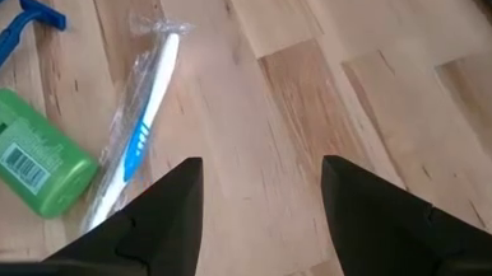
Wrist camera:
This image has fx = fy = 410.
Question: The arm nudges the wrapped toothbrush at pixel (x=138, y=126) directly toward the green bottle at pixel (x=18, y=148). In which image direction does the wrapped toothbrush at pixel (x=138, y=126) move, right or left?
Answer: left

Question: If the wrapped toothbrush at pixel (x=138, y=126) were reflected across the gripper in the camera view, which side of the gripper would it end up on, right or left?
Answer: right

